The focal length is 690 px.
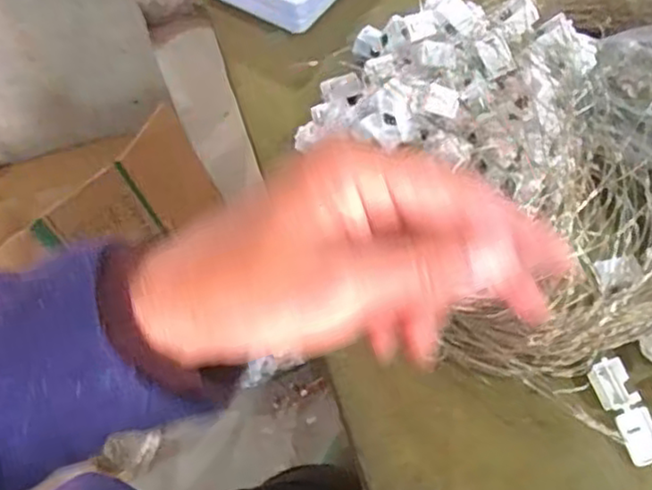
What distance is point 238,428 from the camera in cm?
106.3

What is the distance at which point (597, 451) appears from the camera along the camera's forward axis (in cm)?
35.2

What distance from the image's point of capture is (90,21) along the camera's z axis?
1.023 m

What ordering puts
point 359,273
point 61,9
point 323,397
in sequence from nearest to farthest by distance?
1. point 359,273
2. point 61,9
3. point 323,397

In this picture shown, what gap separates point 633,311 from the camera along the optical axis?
375 mm

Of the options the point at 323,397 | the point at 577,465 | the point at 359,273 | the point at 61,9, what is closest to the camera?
the point at 359,273

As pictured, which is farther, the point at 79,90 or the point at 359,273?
the point at 79,90

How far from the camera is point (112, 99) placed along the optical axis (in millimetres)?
1163

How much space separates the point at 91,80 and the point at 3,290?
933mm

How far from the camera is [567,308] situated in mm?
365

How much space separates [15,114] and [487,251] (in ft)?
3.418

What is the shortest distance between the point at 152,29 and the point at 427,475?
4.567 ft

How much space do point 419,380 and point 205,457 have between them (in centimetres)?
75.1

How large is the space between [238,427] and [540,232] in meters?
0.907

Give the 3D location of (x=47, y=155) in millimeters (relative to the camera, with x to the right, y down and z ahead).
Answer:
(-477, -153, 1194)

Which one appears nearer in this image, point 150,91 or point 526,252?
point 526,252

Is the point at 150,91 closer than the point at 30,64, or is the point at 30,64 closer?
the point at 30,64

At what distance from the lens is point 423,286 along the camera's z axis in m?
0.232

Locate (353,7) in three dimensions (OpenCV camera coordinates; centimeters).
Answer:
(2.1, -18.1, 54.3)

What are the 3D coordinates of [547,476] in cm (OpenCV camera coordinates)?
(11.2, 11.8, 34.8)

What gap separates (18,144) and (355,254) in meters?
1.074

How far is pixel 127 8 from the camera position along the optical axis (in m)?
1.030

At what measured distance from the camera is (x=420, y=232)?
0.230 metres
